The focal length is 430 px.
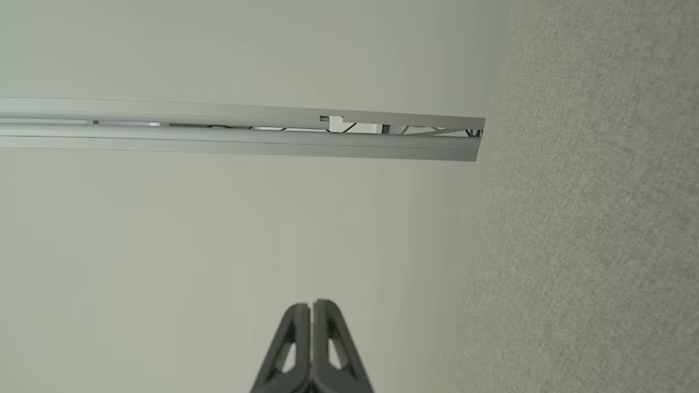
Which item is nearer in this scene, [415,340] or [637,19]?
[637,19]

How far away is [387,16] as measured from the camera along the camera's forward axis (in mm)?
666

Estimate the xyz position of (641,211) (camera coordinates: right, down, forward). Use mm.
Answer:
(120, 7, 192)

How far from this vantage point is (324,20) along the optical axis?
662 mm

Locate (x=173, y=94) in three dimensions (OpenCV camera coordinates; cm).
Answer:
(-27.4, -15.7, 67.7)

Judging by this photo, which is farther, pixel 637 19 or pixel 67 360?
pixel 67 360

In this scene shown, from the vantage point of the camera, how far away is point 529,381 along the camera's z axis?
256mm

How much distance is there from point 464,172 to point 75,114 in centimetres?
62.6

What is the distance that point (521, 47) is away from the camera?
13.65 inches

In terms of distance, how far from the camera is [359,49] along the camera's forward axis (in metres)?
0.679

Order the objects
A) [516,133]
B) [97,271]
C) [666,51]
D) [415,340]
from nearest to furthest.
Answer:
[666,51] → [516,133] → [97,271] → [415,340]

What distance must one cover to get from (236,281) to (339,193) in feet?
0.836

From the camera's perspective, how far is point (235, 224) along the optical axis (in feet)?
2.460

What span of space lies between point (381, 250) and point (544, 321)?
53.9cm

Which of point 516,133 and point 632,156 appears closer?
point 632,156

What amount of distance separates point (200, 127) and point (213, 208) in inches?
5.25

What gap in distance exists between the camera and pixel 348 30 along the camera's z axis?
2.193ft

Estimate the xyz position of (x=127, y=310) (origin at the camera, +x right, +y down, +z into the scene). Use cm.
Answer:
(-43.7, 21.7, 78.6)

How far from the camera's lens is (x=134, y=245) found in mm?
745

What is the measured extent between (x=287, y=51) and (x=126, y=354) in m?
0.669

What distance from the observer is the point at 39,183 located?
69.6 centimetres

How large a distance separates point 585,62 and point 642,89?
5.5cm

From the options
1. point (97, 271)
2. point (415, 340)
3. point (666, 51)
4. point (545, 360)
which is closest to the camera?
point (666, 51)
